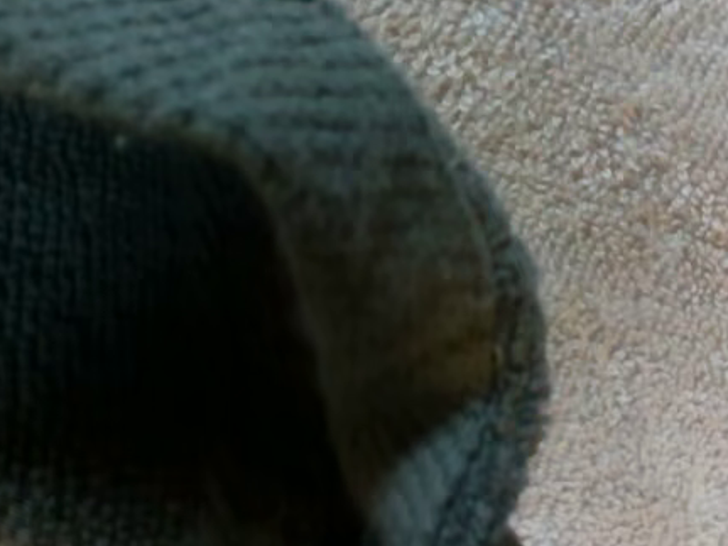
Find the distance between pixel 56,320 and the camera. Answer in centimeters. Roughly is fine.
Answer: 14 centimeters.
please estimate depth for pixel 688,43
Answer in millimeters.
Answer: 182 millimeters.
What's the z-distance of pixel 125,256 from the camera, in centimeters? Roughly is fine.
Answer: 14 centimeters.
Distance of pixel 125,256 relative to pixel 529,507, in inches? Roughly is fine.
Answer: 4 inches.
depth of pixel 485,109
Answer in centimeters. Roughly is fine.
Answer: 17 centimeters.
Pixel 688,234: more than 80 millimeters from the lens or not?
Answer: Yep.
